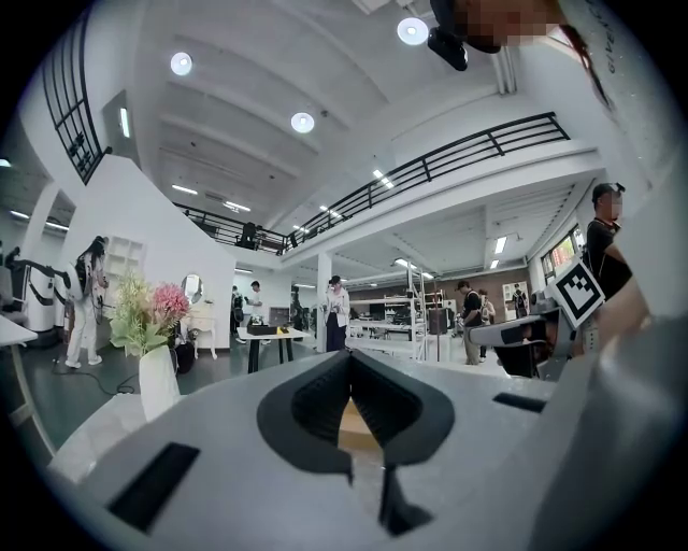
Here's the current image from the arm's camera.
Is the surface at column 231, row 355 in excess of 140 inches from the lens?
no

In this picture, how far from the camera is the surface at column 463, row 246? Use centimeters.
375.1 centimeters

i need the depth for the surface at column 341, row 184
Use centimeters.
447.8 centimeters

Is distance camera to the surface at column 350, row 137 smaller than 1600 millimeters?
no

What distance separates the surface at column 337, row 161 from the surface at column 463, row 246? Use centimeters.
416.1 centimeters

